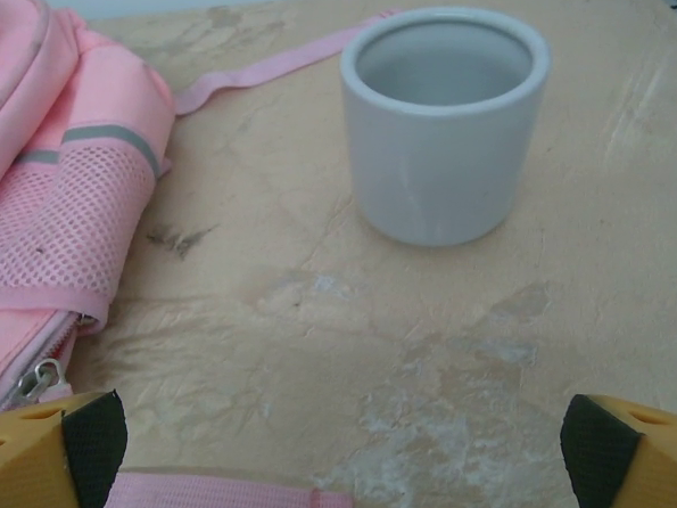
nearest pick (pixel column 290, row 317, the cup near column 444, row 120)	the cup near column 444, row 120
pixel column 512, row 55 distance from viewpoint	6.9 in
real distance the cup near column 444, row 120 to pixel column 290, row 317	3.8 in
